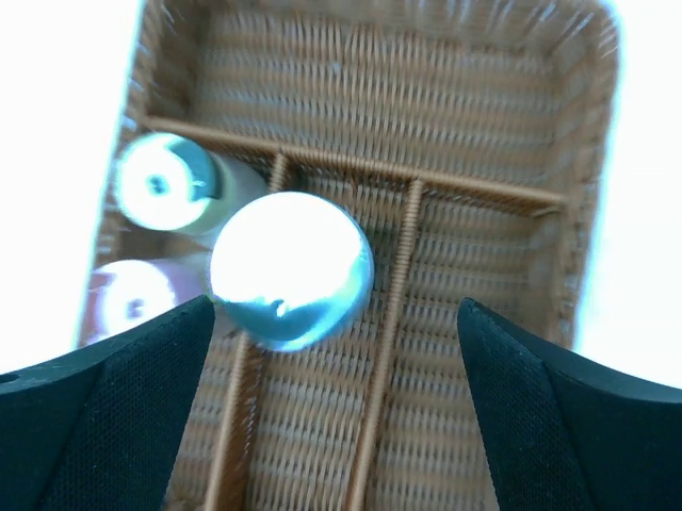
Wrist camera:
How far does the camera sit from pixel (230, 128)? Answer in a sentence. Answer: Its depth is about 0.307 metres.
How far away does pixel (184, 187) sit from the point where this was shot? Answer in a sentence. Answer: Its depth is about 0.198 metres.
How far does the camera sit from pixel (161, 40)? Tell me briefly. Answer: Approximately 0.263 metres.
